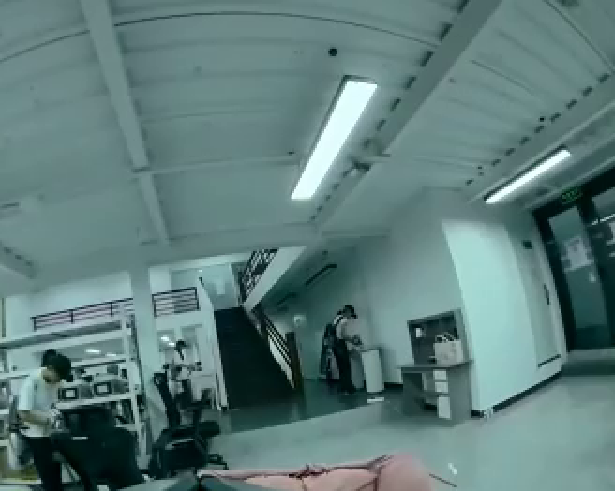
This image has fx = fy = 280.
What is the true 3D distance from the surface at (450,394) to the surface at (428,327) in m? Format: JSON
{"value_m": 0.94}
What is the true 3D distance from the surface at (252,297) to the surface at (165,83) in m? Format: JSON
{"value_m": 3.62}
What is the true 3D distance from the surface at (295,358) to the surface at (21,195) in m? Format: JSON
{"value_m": 4.41}
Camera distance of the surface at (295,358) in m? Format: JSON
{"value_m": 4.60}
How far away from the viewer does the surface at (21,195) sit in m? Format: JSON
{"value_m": 1.63}
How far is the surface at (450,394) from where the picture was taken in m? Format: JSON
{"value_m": 3.05}
